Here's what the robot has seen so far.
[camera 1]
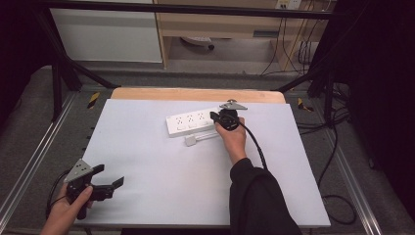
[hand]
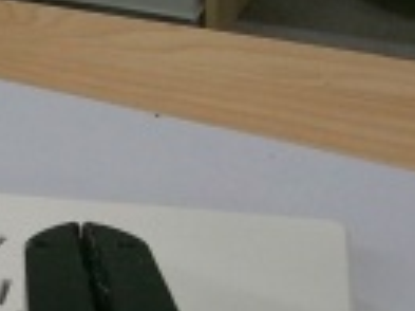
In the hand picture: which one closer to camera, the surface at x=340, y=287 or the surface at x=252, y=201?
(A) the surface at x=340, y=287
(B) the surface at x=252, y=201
(A)
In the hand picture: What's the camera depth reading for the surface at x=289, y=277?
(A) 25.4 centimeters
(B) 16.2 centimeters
(B)
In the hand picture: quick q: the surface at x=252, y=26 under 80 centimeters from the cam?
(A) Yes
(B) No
(B)
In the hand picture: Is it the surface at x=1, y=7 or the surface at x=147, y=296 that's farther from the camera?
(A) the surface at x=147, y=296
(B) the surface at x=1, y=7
(B)
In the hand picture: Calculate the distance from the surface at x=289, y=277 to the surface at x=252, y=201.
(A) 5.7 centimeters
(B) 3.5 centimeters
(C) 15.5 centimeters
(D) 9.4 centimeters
(A)
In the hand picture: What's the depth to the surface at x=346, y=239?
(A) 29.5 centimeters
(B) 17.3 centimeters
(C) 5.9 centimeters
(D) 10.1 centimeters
(B)
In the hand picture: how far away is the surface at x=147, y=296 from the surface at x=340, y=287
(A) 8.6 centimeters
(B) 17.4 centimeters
(A)
